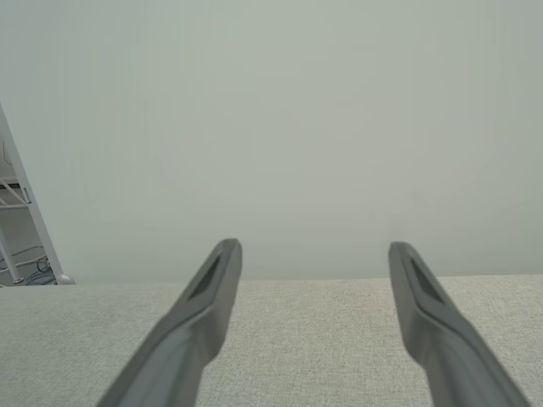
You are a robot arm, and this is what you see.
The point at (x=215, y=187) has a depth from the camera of 73.1 centimeters.
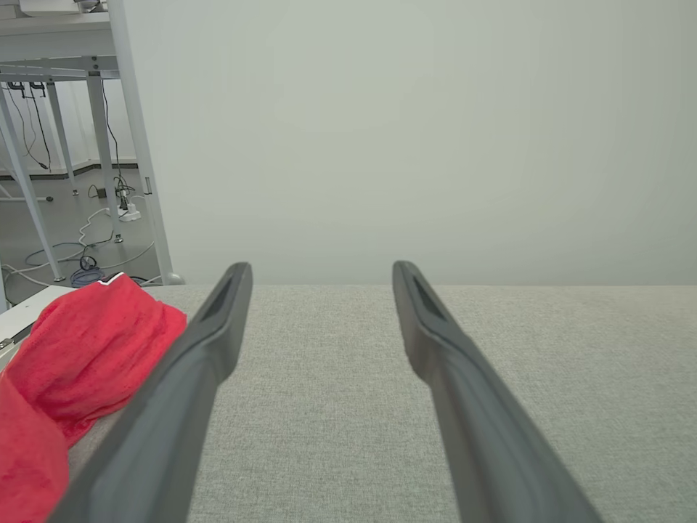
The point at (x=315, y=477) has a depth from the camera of 24.2 centimeters.
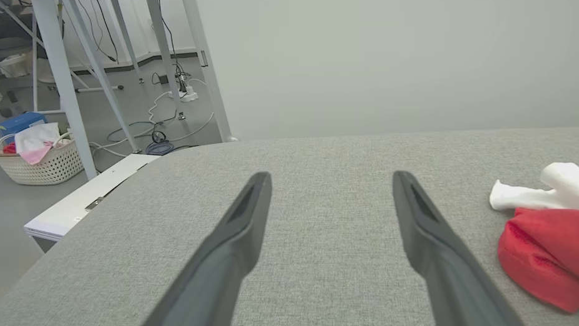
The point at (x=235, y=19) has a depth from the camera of 62.7 centimeters.
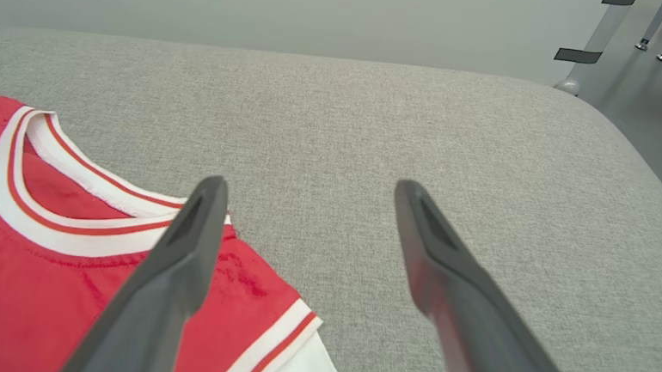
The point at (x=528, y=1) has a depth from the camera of 58.0 centimeters.
